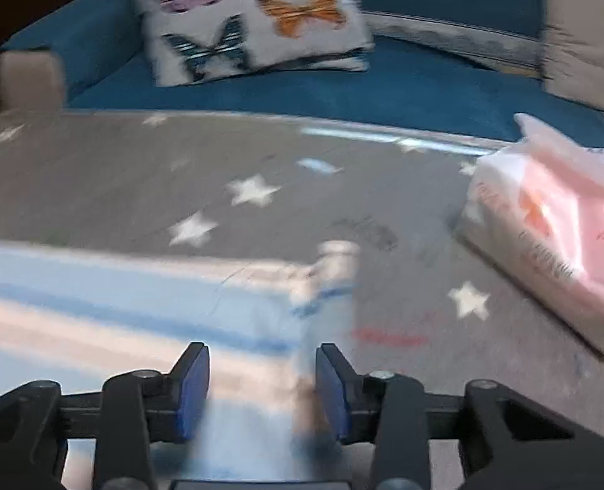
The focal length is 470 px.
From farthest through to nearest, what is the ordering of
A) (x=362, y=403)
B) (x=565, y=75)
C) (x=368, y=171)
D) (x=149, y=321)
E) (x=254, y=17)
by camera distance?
1. (x=565, y=75)
2. (x=254, y=17)
3. (x=368, y=171)
4. (x=149, y=321)
5. (x=362, y=403)

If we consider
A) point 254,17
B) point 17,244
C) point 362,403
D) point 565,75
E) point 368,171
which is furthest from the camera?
point 565,75

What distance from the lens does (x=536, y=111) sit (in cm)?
121.7

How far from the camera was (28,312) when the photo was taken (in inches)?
8.08

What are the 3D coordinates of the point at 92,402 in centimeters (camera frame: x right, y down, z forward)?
(-4.3, 3.3, 8.6)

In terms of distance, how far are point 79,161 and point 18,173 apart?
1.90 inches

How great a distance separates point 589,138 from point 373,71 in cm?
66.0

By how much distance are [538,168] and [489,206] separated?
3.5cm

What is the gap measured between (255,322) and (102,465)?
15.2cm

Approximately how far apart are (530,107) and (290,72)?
28.01 inches

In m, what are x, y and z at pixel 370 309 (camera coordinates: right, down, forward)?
(0.034, 0.031, 0.224)

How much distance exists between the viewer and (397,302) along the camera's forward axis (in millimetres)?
229

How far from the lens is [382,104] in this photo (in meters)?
1.115

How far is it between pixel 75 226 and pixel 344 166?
18.0 cm

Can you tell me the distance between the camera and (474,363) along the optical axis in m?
0.204

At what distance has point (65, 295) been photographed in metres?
0.215

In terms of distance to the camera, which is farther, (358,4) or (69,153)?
(358,4)

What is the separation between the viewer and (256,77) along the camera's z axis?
1.178 metres

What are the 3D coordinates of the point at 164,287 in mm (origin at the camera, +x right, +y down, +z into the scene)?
(-68, 21, 225)

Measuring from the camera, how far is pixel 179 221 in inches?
10.42

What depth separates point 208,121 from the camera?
0.352 metres

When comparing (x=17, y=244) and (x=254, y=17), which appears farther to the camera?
(x=254, y=17)

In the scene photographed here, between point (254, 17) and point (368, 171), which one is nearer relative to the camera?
point (368, 171)
